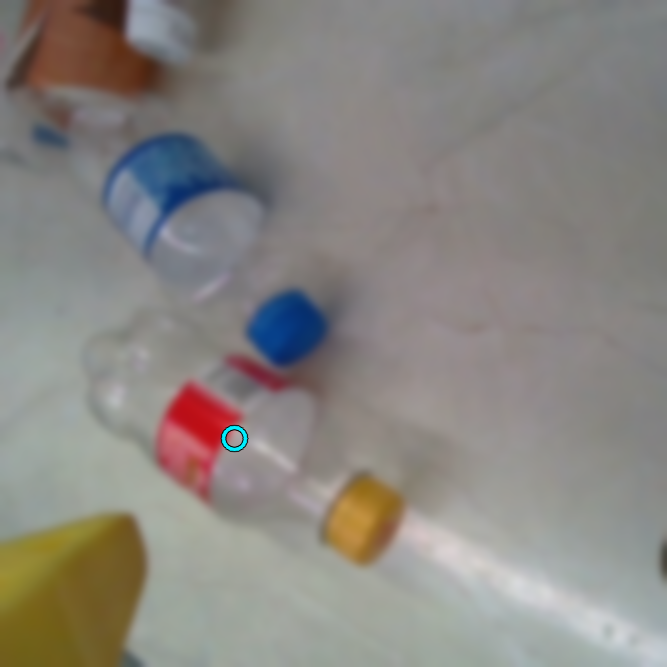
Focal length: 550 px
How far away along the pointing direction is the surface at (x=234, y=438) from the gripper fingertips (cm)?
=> Projected onto the approach axis, the distance from the fingertips to the surface at (x=234, y=438) comes to 9.9 cm.
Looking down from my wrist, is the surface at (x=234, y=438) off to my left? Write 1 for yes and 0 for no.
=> 1
